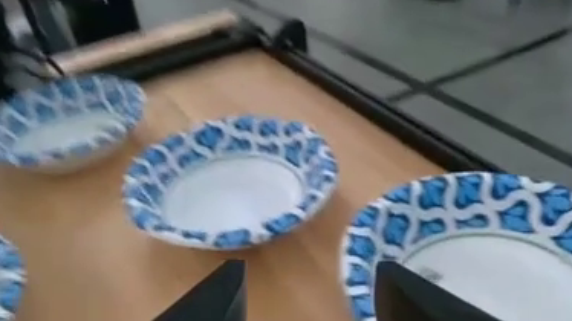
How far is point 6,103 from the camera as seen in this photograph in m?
0.608

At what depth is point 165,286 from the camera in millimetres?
379

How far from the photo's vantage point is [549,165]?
1806 mm

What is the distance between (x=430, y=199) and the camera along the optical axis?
0.374m

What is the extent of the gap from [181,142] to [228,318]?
1.392 feet

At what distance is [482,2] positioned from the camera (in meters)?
3.195

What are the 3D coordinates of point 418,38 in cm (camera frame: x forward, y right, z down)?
(284.1, 73.2, -66.9)

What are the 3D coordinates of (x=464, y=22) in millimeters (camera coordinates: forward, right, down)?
(2982, 1032, -798)

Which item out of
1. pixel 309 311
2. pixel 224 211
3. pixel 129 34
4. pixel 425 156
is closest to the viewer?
pixel 309 311

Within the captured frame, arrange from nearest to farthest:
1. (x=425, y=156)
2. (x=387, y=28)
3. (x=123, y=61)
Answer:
(x=425, y=156), (x=123, y=61), (x=387, y=28)

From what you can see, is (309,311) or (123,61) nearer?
(309,311)

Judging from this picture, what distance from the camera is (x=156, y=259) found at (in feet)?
1.327

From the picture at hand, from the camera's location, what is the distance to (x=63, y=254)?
419mm

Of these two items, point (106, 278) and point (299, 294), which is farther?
point (106, 278)

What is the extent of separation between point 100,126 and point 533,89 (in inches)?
85.62

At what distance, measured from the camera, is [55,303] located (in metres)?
0.373

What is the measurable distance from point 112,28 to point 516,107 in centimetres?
177.7

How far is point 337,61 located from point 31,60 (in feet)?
6.992

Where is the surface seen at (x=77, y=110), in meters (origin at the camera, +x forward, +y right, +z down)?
(0.612, -0.259, -0.061)

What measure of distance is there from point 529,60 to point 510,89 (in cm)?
32.7

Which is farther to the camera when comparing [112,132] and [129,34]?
[129,34]

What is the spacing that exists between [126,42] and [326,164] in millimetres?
506

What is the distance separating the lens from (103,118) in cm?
60.1
